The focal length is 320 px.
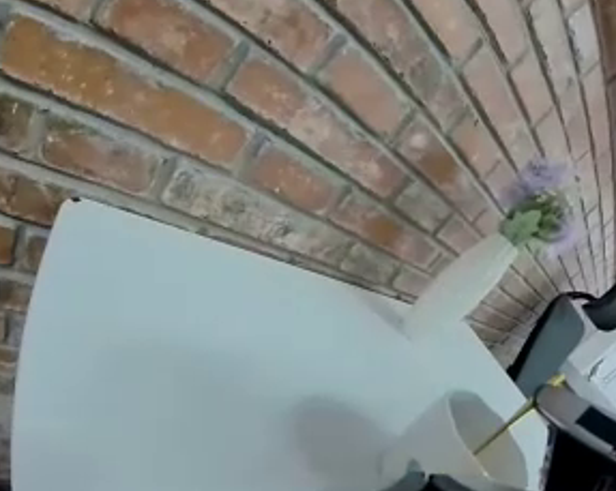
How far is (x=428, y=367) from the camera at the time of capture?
1.432 ft

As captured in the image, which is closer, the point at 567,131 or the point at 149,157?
the point at 149,157

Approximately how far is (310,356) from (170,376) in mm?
140

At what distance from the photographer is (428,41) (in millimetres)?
315

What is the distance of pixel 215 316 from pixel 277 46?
244mm

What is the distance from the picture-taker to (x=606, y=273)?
3.396 feet

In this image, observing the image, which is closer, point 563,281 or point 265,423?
point 265,423

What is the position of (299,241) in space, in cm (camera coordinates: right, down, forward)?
(-1.1, -0.6, 43.2)

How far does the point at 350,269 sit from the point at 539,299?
0.812 metres

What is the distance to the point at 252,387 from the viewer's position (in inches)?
10.08

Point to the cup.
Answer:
(460,427)

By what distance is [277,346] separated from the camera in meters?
0.311

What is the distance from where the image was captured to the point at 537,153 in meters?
0.461

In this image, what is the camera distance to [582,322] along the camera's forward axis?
899 mm

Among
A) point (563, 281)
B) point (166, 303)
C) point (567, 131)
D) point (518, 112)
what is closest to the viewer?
point (166, 303)

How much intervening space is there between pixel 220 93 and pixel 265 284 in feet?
0.651

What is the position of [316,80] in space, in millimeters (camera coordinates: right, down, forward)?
(1, -160, 319)

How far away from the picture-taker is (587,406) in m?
0.163
